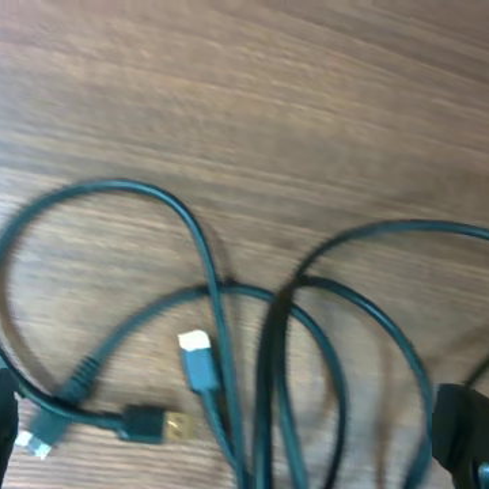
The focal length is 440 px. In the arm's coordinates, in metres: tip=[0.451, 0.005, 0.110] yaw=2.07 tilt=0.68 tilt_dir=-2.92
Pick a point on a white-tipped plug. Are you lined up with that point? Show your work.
White-tipped plug: at (196, 345)
Spot straight below the gripper: (177, 370)
Offset right in the picture ≈ 0.007 m
Offset up in the picture ≈ 0.011 m
Picture right, in the arm's axes = (cos(yaw), sin(yaw)) = (cos(2.07), sin(2.07)) = (-0.479, 0.878)
Picture up, in the arm's axes = (-sin(yaw), cos(yaw)) = (-0.878, -0.479)
Move = offset right × picture right + offset up × picture up = 0.007 × (-0.479, 0.878) + 0.011 × (-0.878, -0.479) = (-0.013, 0.001) m
Target = tip + move = (0.451, 0.005) + (-0.013, 0.001) = (0.438, 0.006) m
Length of the move = √((-0.013)² + 0.001²) = 0.013 m
Lined up (within 0.02 m)? 0.013 < 0.02, so yes
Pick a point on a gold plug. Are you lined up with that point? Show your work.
Gold plug: at (158, 427)
Spot straight below the gripper: (177, 370)
Offset right in the picture ≈ -0.008 m
Offset up in the picture ≈ -0.024 m
Picture right, in the arm's axes = (cos(yaw), sin(yaw)) = (cos(2.07), sin(2.07)) = (-0.479, 0.878)
Picture up, in the arm's axes = (-sin(yaw), cos(yaw)) = (-0.878, -0.479)
Move = offset right × picture right + offset up × picture up = -0.008 × (-0.479, 0.878) + (-0.024) × (-0.878, -0.479) = (0.025, 0.004) m
Target = tip + move = (0.451, 0.005) + (0.025, 0.004) = (0.476, 0.009) m
Length of the move = √(0.025² + 0.004²) = 0.025 m
Lined up (within 0.02 m)? 0.025 ≥ 0.02, so no
